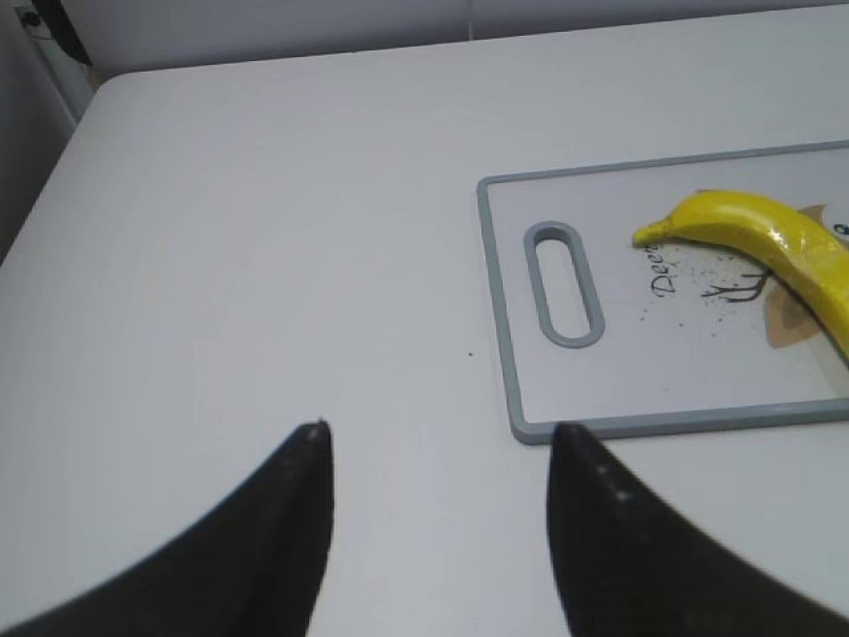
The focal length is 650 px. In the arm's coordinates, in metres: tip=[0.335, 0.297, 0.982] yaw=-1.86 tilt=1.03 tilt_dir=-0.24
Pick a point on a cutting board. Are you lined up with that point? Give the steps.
Cutting board: pixel (531, 426)
Spot straight below the gripper: below the picture
Error right in the picture ≈ 0.039 m
Error up in the picture ≈ 0.126 m
Picture right, in the arm's axes = (cos(yaw), sin(yaw)) = (cos(-1.86), sin(-1.86)) = (-0.285, -0.958)
Picture up, in the arm's axes = (-sin(yaw), cos(yaw)) = (0.958, -0.285)
Move = error right · picture right + error up · picture up = 0.039 · (-0.285, -0.958) + 0.126 · (0.958, -0.285) = (0.110, -0.073) m
Goal = tip + move = (0.335, 0.297) + (0.110, -0.073) = (0.445, 0.224) m
Length of the move = √(0.110² + (-0.073)²) = 0.132 m
Lined up (within 0.02 m)? 0.132 ≥ 0.02, so no
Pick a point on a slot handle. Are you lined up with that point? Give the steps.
Slot handle: pixel (565, 283)
Spot straight below the gripper: below the picture
Error right in the picture ≈ 0.070 m
Error up in the picture ≈ 0.234 m
Picture right, in the arm's axes = (cos(yaw), sin(yaw)) = (cos(-1.86), sin(-1.86)) = (-0.285, -0.958)
Picture up, in the arm's axes = (-sin(yaw), cos(yaw)) = (0.958, -0.285)
Move = error right · picture right + error up · picture up = 0.070 · (-0.285, -0.958) + 0.234 · (0.958, -0.285) = (0.204, -0.134) m
Goal = tip + move = (0.335, 0.297) + (0.204, -0.134) = (0.539, 0.163) m
Length of the move = √(0.204² + (-0.134)²) = 0.244 m
Lined up (within 0.02 m)? 0.244 ≥ 0.02, so no
